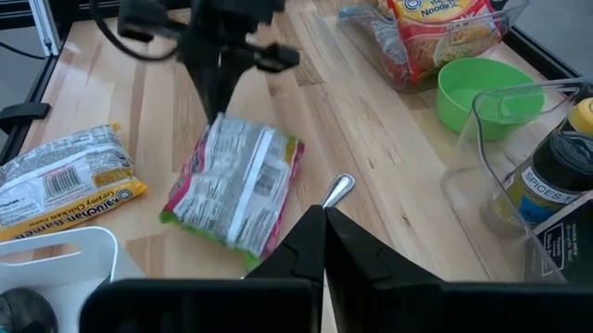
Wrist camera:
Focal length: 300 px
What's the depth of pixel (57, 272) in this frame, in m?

0.248 m.

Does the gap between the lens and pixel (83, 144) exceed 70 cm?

No.

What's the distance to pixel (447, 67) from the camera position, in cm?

39.1 cm.

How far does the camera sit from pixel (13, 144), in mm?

378 mm.

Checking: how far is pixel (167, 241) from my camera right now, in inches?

11.7 in.

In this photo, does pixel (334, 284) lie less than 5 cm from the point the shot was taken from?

No.

